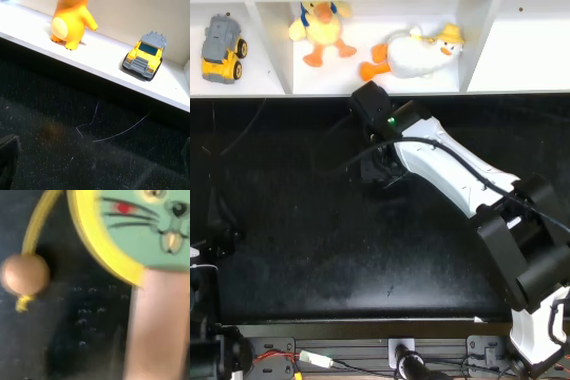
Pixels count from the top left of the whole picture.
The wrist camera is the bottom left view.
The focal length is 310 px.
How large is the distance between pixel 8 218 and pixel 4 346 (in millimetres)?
44

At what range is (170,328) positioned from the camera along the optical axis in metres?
0.076

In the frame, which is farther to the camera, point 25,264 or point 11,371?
point 11,371

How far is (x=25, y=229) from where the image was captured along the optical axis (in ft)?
0.307

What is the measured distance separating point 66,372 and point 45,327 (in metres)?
0.017

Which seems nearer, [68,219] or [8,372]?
[68,219]

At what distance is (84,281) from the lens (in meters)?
0.094

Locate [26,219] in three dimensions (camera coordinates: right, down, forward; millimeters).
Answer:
(-20, -19, 93)

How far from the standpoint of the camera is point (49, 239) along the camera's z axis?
0.094 metres

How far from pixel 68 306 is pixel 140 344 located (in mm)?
29

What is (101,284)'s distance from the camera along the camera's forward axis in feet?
0.307

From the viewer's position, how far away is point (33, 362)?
10.7 cm

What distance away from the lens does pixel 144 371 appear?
0.260 ft

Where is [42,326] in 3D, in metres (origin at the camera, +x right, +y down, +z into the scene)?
(-0.017, 0.013, 0.102)

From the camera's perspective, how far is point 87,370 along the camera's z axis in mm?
103

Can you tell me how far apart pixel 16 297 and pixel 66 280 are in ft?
0.058
